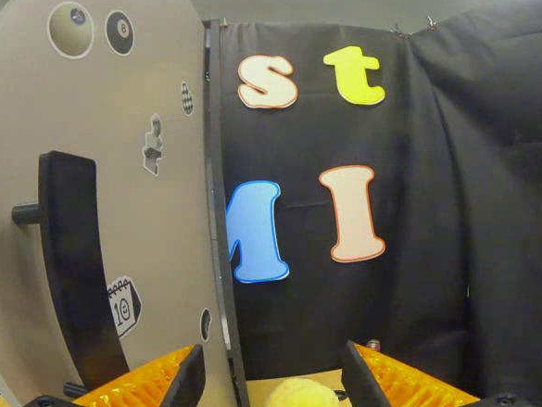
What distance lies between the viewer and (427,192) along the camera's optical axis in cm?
76.0

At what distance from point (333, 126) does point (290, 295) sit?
53.7cm

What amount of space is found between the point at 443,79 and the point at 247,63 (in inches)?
23.63

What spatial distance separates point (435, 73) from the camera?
783 mm

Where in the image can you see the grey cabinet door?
(157,224)

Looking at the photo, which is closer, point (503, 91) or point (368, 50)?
point (503, 91)

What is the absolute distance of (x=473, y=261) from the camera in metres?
0.673

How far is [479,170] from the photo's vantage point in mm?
674

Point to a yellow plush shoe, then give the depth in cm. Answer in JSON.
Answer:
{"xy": [300, 406], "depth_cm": 46.9}

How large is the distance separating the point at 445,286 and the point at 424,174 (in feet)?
1.177

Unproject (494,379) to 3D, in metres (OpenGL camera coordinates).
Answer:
(0.610, -0.529, -0.514)

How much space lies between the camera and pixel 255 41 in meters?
0.850

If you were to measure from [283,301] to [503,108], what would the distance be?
847 millimetres

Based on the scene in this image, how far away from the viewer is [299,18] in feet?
3.244

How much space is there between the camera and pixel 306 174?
790 millimetres

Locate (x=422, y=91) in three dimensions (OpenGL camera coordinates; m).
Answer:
(0.462, 0.412, -0.806)

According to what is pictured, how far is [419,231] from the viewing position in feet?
2.478

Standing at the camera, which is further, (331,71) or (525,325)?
(331,71)

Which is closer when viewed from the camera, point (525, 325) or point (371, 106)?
point (525, 325)
